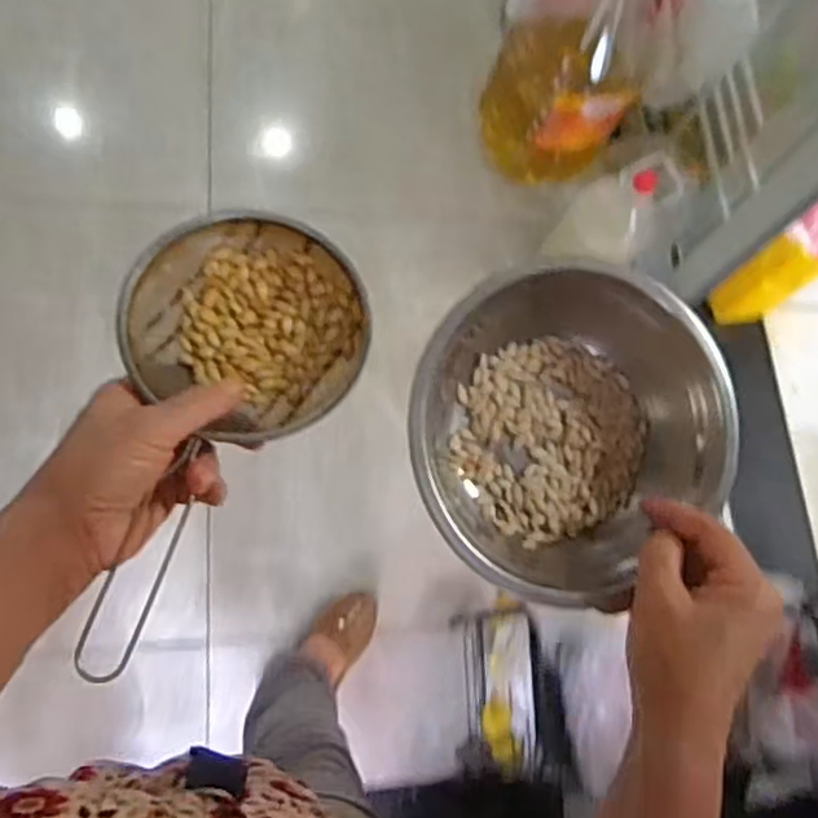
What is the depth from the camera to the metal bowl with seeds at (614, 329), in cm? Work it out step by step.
Opposite edges: (573, 259), (573, 608)
True size across the view ≈ 19.3 cm
Size in the image = 608 − 259 = 349 px
Focal length ≈ 800 px
Depth = focal length × true size ÷ size in the image = 800 × 19.3 ÷ 349 = 44.2 cm
